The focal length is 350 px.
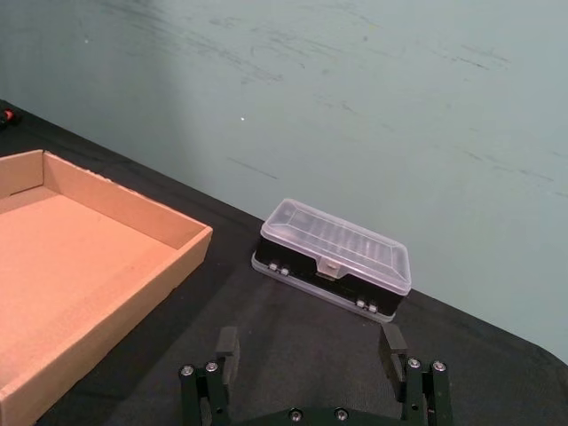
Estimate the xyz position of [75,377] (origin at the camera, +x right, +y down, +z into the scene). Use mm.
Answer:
(-119, 94, 198)

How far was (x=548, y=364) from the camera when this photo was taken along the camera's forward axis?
37.9cm

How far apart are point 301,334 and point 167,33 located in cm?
66.3

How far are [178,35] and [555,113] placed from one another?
2.224 feet

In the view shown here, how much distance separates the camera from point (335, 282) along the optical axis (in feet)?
1.123

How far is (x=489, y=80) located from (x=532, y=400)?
0.455m

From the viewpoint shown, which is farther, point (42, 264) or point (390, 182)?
point (390, 182)

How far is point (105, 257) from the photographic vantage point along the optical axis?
0.307m

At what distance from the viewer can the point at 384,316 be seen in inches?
13.51

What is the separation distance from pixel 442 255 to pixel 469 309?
0.130 meters

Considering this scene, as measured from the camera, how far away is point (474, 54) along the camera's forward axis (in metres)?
0.540

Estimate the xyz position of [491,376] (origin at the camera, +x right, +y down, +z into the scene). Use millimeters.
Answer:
(199, 156, 331)

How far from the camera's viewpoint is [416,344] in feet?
1.108

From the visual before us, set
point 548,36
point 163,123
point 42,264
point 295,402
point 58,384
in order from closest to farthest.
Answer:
point 58,384 → point 295,402 → point 42,264 → point 548,36 → point 163,123

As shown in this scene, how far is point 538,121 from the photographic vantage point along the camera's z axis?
54.3 centimetres

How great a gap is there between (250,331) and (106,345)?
0.111 meters

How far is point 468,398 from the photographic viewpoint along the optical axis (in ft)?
0.975

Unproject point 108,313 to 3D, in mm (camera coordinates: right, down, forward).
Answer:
(-103, 59, 205)

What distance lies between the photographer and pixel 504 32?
0.518m

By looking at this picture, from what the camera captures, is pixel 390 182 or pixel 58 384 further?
pixel 390 182

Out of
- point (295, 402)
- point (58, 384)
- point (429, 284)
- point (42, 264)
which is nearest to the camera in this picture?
point (58, 384)

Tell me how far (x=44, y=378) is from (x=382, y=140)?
23.27 inches

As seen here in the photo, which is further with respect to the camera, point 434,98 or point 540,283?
point 540,283
